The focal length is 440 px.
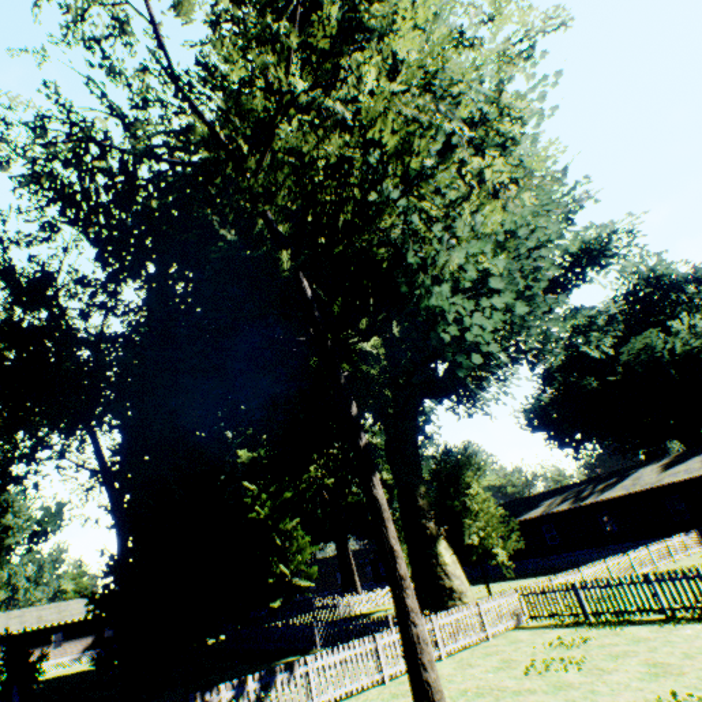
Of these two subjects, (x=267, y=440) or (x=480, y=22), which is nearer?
(x=480, y=22)

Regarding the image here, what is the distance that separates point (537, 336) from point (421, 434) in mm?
20247

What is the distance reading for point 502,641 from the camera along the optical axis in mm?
15005

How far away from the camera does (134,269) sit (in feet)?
39.9

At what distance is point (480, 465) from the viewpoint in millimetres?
21788

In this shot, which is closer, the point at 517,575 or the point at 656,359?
the point at 517,575

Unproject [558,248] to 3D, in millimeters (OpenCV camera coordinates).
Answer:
(17076, -8353, 38300)

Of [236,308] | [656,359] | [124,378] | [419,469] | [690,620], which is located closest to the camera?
[690,620]

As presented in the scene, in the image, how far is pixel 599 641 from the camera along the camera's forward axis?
12625 mm

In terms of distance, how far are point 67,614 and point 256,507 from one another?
23.4 m

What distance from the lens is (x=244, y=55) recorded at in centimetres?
951

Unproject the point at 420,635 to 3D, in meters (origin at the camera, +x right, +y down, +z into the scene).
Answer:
(1.50, 6.30, 9.37)

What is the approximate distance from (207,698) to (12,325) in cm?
1305

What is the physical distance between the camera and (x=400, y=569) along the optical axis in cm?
999

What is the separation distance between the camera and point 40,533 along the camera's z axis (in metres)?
43.1

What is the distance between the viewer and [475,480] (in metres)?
21.7

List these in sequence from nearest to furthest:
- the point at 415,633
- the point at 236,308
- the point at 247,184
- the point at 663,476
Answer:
1. the point at 415,633
2. the point at 247,184
3. the point at 236,308
4. the point at 663,476

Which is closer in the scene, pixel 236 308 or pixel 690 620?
pixel 690 620

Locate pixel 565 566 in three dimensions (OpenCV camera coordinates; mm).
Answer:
(18643, 19071, 38677)

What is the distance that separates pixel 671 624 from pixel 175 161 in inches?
752

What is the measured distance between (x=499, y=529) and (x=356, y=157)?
18.0 metres

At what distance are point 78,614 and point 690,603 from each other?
55097mm

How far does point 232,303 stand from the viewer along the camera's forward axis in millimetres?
16805
